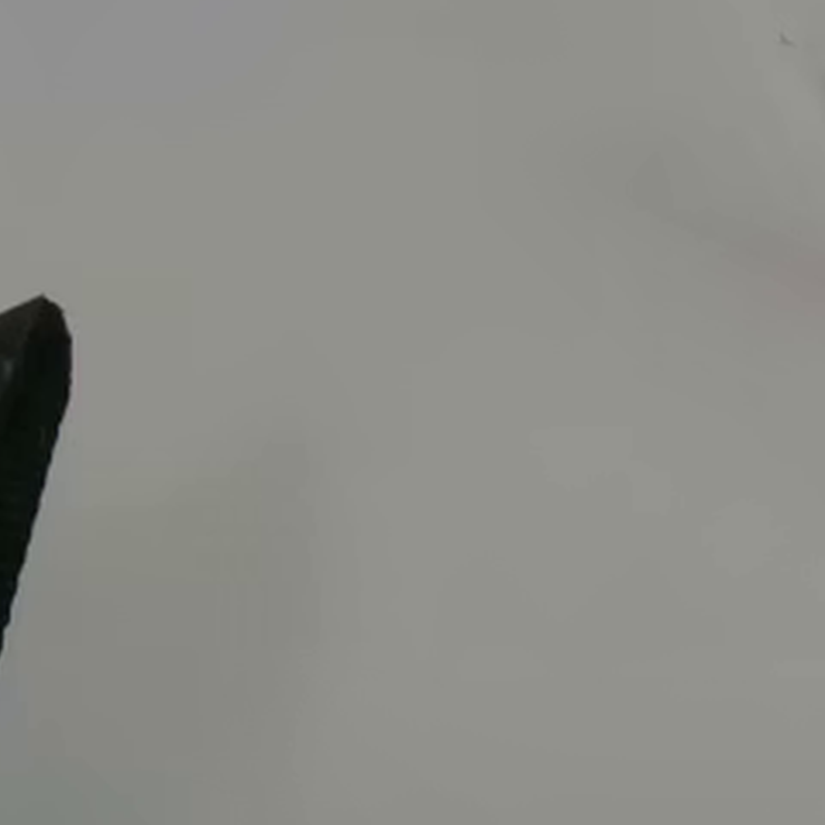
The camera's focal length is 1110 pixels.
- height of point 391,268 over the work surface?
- 0.0 cm
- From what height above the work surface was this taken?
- 23.0 cm
